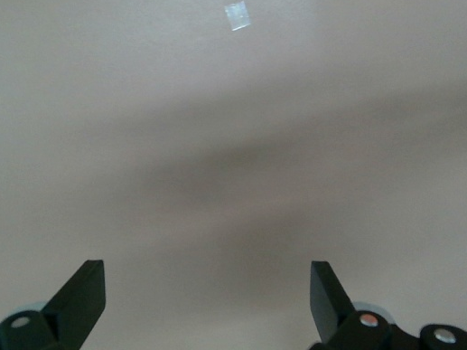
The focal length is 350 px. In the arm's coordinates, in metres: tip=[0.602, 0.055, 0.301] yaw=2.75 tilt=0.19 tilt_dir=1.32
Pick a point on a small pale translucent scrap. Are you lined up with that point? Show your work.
Small pale translucent scrap: pixel (237, 11)
Going straight down, the gripper lands at: (215, 121)
Offset right in the image ≈ 0.030 m
Offset up in the image ≈ 0.136 m
Image right, in the arm's axes = (cos(yaw), sin(yaw)) = (cos(2.75), sin(2.75)) = (-0.924, 0.382)
Image up, in the arm's axes = (-sin(yaw), cos(yaw)) = (-0.382, -0.924)
Move = offset right × image right + offset up × image up = 0.030 × (-0.924, 0.382) + 0.136 × (-0.382, -0.924) = (-0.080, -0.114) m
Goal = tip + move = (0.602, 0.055) + (-0.080, -0.114) = (0.522, -0.059) m
Length of the move = √((-0.080)² + (-0.114)²) = 0.139 m
Lined up (within 0.02 m)? 0.139 ≥ 0.02, so no
